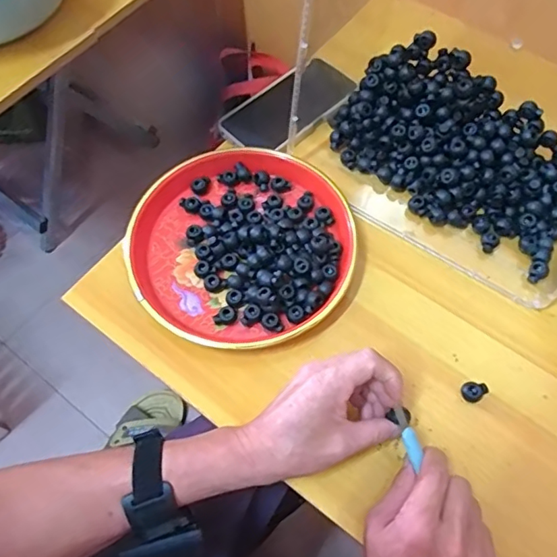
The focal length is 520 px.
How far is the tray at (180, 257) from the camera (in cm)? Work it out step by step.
Edges: (123, 248), (356, 248)
Real span: about 23.4 cm
Span in the image = 356 - 123 = 233 px
Distance = focal length * real span / span in the image = 520 * 23.4 / 233 = 52.2 cm
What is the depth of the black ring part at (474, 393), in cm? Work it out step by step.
Edges: (460, 391), (488, 391)
Real span: about 2.6 cm
Span in the image = 488 - 460 = 28 px
Distance = focal length * real span / span in the image = 520 * 2.6 / 28 = 48.3 cm
